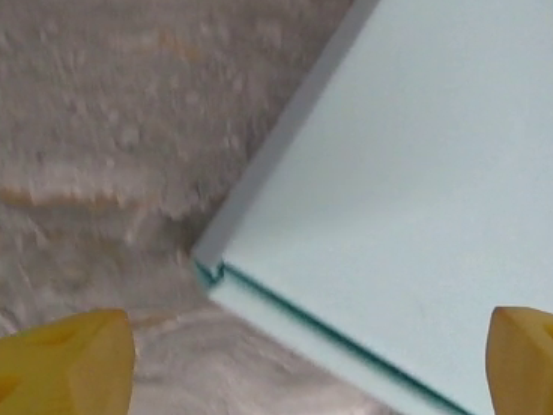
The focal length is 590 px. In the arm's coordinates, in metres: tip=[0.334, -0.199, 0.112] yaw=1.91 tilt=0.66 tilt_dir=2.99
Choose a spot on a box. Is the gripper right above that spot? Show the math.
Box: at (489, 151)
Where the gripper would land: (231, 291)
Gap right in the image ~ 0.075 m
Gap up in the image ~ 0.035 m
Image right, in the arm's axes = (cos(yaw), sin(yaw)) = (cos(1.91), sin(1.91)) = (-0.333, 0.943)
Image up, in the arm's axes = (-sin(yaw), cos(yaw)) = (-0.943, -0.333)
Move = gap right * image right + gap up * image up = 0.075 * (-0.333, 0.943) + 0.035 * (-0.943, -0.333) = (-0.058, 0.059) m
New position = tip + move = (0.334, -0.199) + (-0.058, 0.059) = (0.276, -0.140) m
Length of the move = sqrt((-0.058)**2 + 0.059**2) = 0.083 m
Lined up (within 0.02 m)? 0.083 >= 0.02, so no
